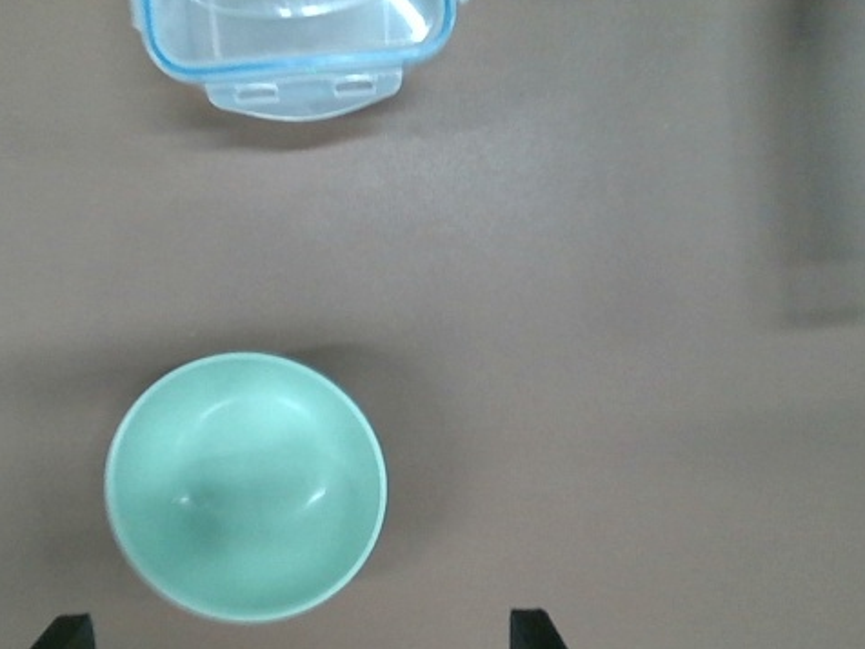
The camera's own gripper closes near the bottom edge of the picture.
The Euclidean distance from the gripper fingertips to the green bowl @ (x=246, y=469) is 217 millimetres.
